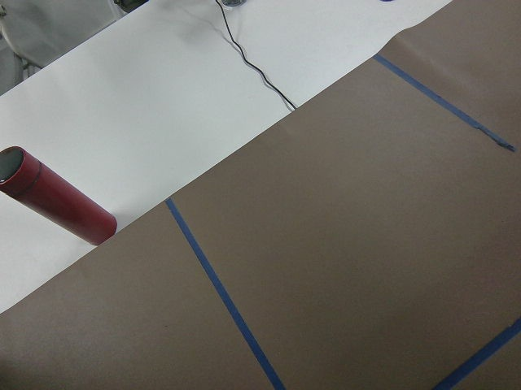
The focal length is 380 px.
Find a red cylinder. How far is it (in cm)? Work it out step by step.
Position in the image: (28, 180)
Edges: (41, 214), (65, 181)
Size in the image = √((65 - 41)² + (214 - 181)²) = 41 px
Physical size ≈ 6.2 cm
Depth = focal length × physical size / size in the image = 380 × 6.2 / 41 = 57.5 cm
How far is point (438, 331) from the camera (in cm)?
40.2
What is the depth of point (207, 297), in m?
0.48
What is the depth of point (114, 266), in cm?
53.6
